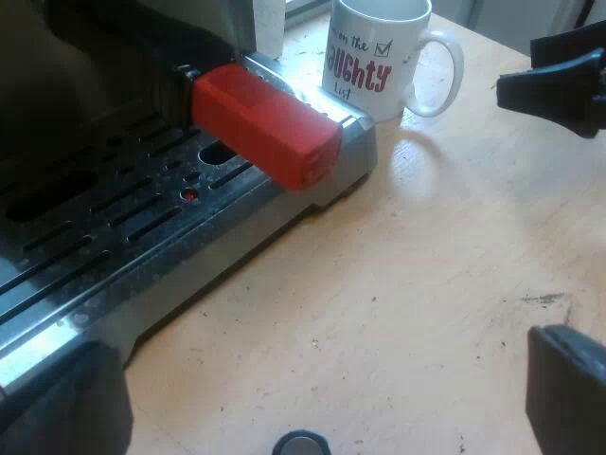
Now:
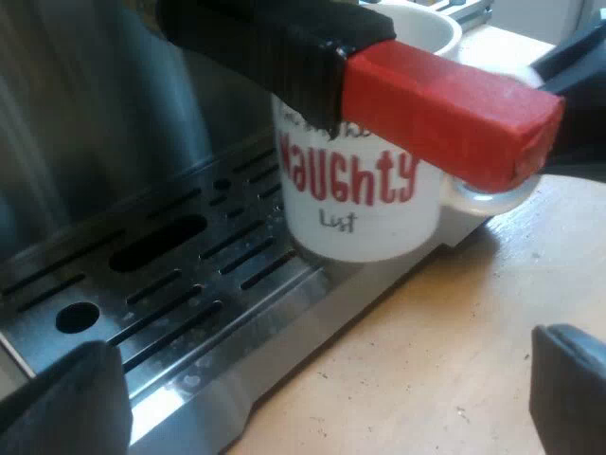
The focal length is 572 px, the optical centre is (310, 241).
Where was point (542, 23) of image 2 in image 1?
out of view
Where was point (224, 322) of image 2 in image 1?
[112, 269]
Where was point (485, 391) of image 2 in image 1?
[336, 327]
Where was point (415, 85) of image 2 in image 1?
[240, 108]
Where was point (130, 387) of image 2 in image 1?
[26, 323]
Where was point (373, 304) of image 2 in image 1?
[252, 254]
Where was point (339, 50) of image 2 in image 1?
[187, 73]
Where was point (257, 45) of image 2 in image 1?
[125, 56]
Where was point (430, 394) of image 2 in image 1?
[292, 329]
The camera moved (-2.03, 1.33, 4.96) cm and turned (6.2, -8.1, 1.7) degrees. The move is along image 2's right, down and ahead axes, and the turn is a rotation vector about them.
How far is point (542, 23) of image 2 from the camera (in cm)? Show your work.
Same point in image 1: out of view, so can't triangulate
Depth by eye ≈ 119.1 cm
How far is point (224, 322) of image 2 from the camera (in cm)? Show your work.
Same point in image 1: (112, 269)
Lens distortion: small
Corrected for the turn = (112, 269) rotated by (-6.2, 8.1, -1.7) degrees = (199, 334)
Disparity in x = 199 - 224 = -25 px
Pixels from centre = 199 - 310 = -111 px
Depth = (focal length · move right - pixels from centre · move ahead) / disparity = (572 · (-2.03) - (-111) · 4.96) / (-25) = (-1161.16 - (-550.56)) / (-25) = -610.6 / (-25) = 24.4 cm
